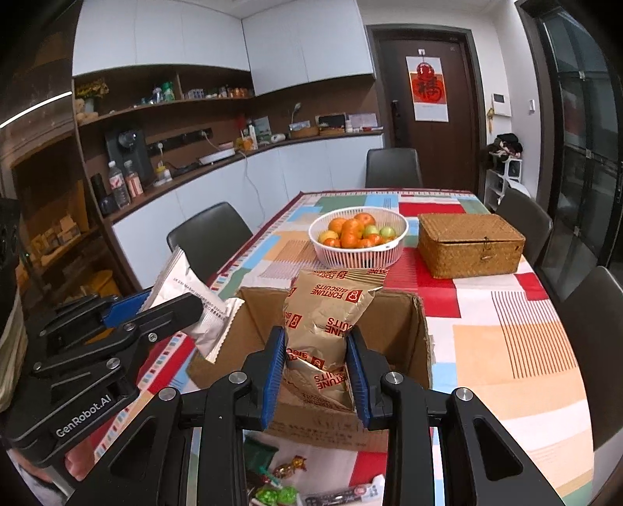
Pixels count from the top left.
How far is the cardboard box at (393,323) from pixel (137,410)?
Somewhere around 0.467 metres.
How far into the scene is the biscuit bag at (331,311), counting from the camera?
Roughly 0.104 metres.
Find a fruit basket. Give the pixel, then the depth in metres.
(358,239), 0.544 metres
